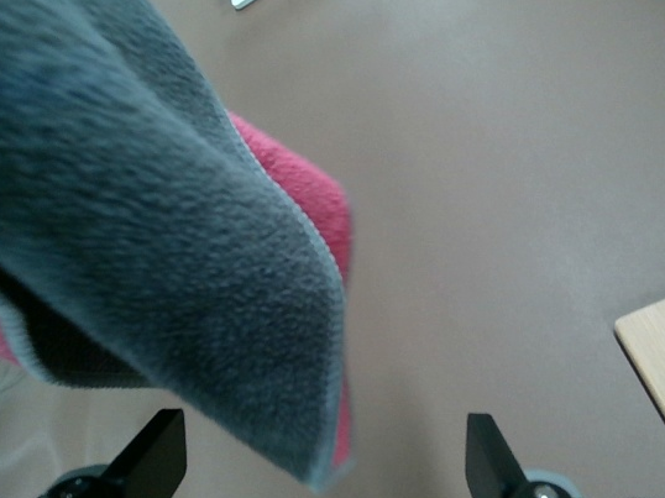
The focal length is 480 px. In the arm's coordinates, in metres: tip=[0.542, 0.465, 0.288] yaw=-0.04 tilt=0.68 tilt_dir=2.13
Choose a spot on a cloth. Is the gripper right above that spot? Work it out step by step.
Cloth: at (150, 236)
Spot straight below the gripper: (332, 423)
Offset right in the image ≈ -0.017 m
Offset up in the image ≈ 0.043 m
Image right, in the arm's axes = (cos(yaw), sin(yaw)) = (cos(-0.04), sin(-0.04)) = (0.999, -0.040)
Image up, in the arm's axes = (-sin(yaw), cos(yaw)) = (0.040, 0.999)
Move = offset right · image right + offset up · image up = -0.017 · (0.999, -0.040) + 0.043 · (0.040, 0.999) = (-0.015, 0.044) m
New position = tip + move = (0.542, 0.465) + (-0.015, 0.044) = (0.527, 0.509) m
Length of the move = √((-0.015)² + 0.044²) = 0.046 m
Lined up (within 0.02 m)? 0.046 ≥ 0.02, so no
